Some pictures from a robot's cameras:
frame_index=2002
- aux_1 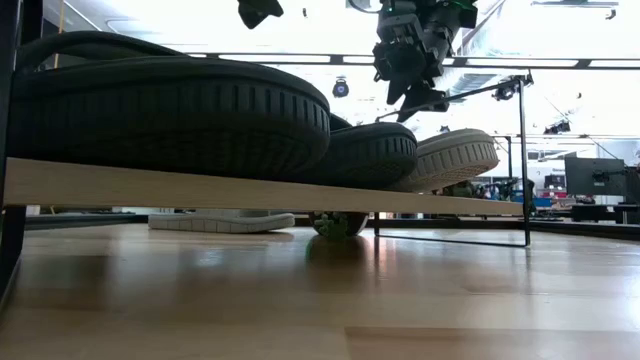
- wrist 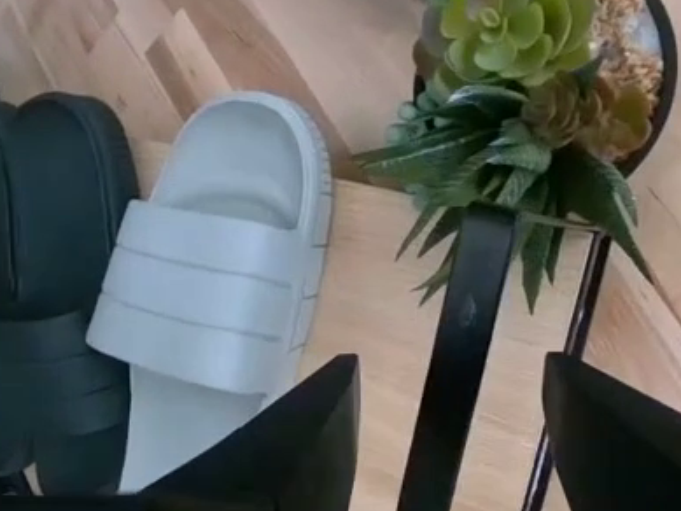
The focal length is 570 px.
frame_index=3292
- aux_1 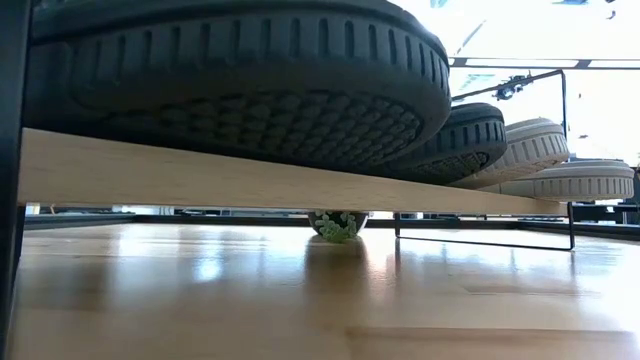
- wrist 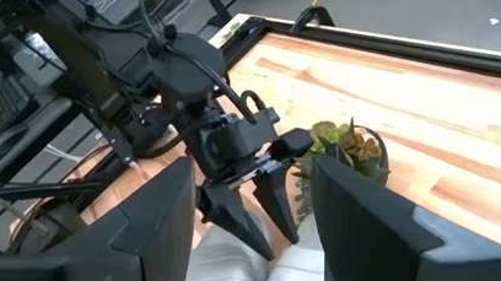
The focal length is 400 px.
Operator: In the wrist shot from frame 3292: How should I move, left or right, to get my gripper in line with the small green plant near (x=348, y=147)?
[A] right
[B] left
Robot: [A]
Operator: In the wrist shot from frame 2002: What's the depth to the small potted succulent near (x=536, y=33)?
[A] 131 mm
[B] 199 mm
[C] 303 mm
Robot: [B]
